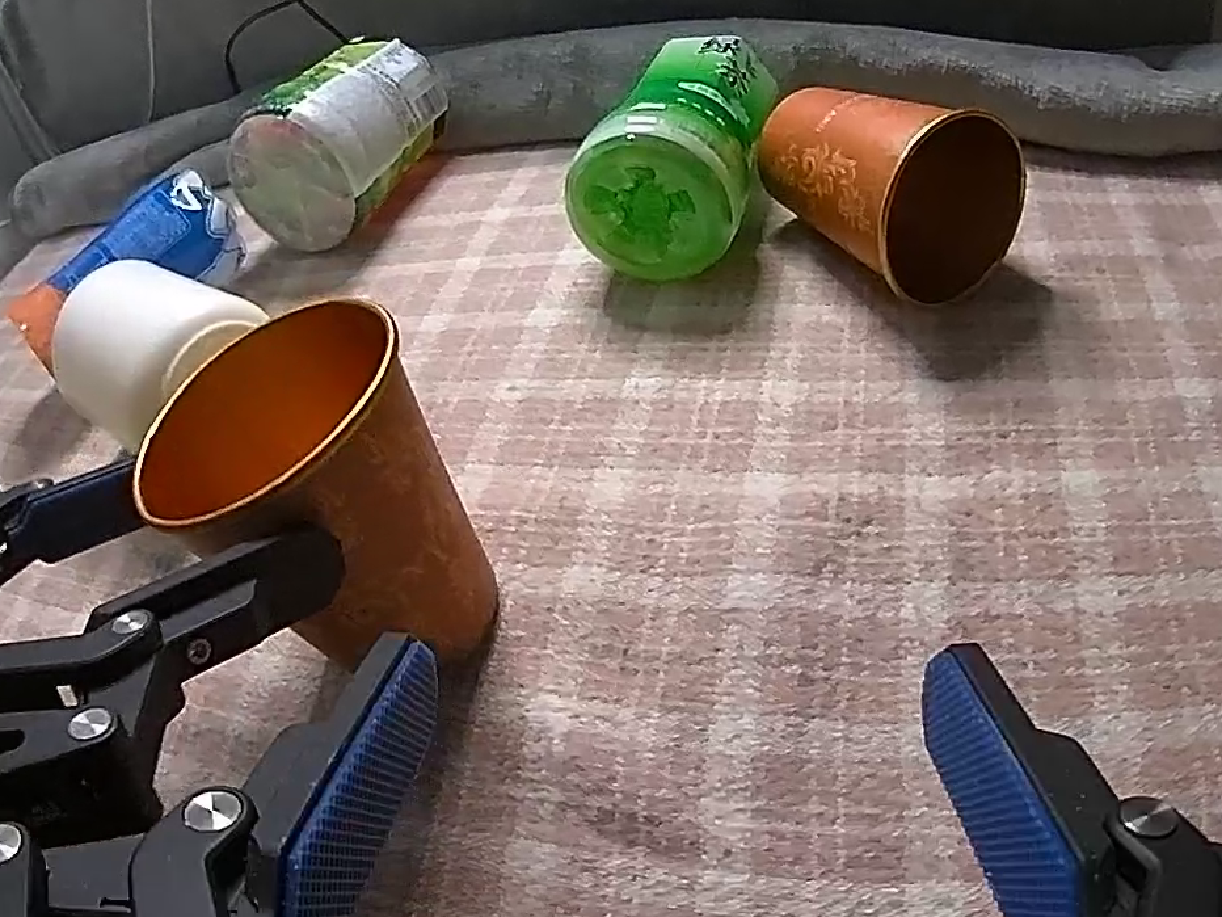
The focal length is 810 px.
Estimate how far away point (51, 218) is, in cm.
46.9
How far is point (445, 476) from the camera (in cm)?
18.5
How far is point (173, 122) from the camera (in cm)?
43.6
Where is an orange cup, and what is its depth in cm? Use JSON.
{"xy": [299, 425], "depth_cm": 19.8}
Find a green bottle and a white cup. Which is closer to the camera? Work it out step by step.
Green bottle: at (656, 189), depth ≈ 27.3 cm
White cup: at (139, 331), depth ≈ 23.1 cm
Depths: 23.1 < 27.3
Closer to the camera: white cup
